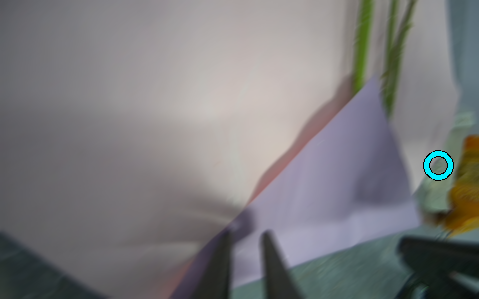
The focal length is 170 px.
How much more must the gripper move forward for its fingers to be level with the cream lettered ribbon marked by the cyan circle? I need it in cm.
18.6 centimetres

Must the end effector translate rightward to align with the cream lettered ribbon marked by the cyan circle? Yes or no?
Yes

